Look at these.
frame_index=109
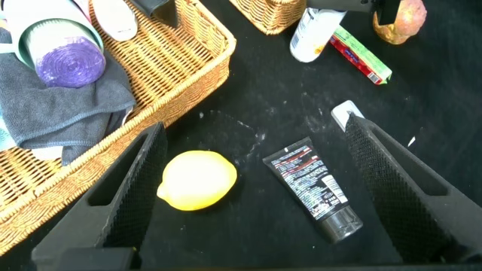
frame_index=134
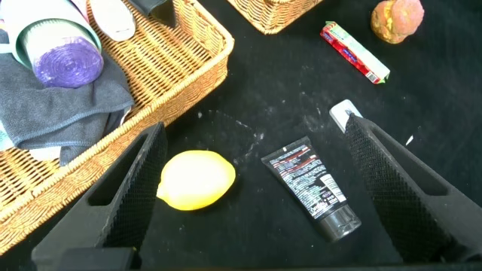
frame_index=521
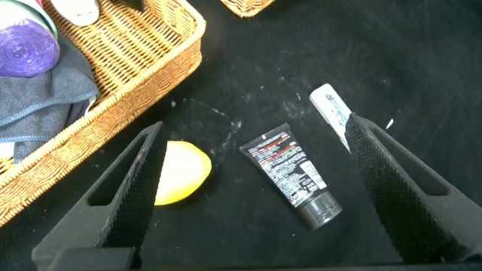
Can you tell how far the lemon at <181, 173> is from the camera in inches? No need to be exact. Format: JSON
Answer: {"answer_in": 10}
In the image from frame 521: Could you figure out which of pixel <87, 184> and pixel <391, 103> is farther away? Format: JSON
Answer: {"answer": "pixel <391, 103>"}
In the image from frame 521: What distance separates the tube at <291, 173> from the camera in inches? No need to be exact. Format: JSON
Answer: {"answer_in": 11}
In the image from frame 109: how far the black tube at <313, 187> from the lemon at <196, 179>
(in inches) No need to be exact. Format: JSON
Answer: {"answer_in": 6}
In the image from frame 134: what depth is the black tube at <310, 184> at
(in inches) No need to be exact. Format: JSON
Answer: {"answer_in": 12}
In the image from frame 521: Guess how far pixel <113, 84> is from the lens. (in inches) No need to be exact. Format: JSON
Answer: {"answer_in": 12}
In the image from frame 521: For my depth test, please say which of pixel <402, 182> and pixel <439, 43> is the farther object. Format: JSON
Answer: {"answer": "pixel <439, 43>"}
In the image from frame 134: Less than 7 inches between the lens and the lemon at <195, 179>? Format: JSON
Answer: {"answer": false}
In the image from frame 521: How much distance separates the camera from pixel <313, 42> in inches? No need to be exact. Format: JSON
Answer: {"answer_in": 15}
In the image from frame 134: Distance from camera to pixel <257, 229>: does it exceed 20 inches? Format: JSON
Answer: {"answer": false}
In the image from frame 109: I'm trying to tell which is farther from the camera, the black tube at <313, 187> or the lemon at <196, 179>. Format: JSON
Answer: {"answer": "black tube"}
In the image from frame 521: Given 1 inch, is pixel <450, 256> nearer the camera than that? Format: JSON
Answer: {"answer": false}
